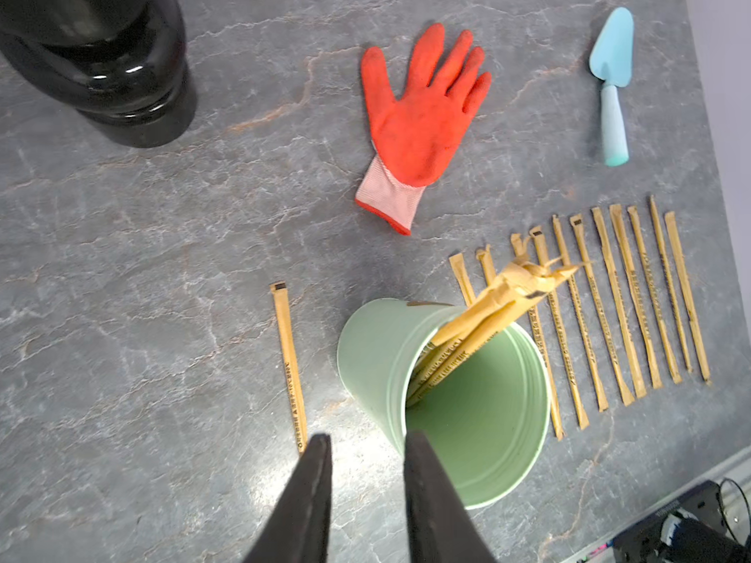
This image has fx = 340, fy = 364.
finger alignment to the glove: 6.2 centimeters right, then 4.5 centimeters up.
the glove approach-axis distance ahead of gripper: 32.0 centimeters.
